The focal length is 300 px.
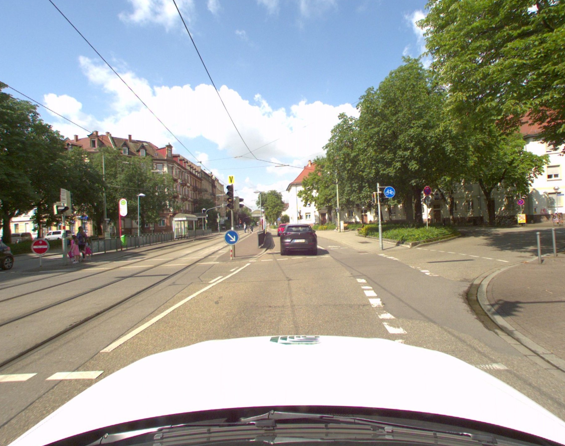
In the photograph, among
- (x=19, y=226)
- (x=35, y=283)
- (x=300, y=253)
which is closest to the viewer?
(x=35, y=283)

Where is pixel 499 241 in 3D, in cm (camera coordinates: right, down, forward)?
(1149, 99, 1576)

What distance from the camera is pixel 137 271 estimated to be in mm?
11037

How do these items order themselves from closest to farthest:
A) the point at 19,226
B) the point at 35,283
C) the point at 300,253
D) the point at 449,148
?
the point at 35,283 → the point at 300,253 → the point at 449,148 → the point at 19,226

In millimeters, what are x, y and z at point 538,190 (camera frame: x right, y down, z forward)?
(29343, -3698, 34029)

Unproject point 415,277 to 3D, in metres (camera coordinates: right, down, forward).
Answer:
(3.49, 1.40, 7.90)

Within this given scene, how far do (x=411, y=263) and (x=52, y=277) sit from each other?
40.7 ft

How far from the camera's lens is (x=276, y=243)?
926 inches

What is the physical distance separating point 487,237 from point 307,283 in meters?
16.8

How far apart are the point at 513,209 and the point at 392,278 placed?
3957 cm

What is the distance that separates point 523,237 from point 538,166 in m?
20.2

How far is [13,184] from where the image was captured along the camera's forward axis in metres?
23.0

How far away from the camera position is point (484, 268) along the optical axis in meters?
8.62

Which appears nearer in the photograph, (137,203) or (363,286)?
(363,286)

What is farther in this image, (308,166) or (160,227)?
(308,166)

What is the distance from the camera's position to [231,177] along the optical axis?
14.2 m

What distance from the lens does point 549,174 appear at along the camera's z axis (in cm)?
3710

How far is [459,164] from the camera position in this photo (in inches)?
781

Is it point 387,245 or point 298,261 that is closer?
point 298,261

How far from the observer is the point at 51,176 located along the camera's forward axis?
91.8 feet

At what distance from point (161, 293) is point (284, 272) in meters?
3.82

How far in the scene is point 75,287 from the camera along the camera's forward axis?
28.0ft

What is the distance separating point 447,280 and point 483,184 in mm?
35112
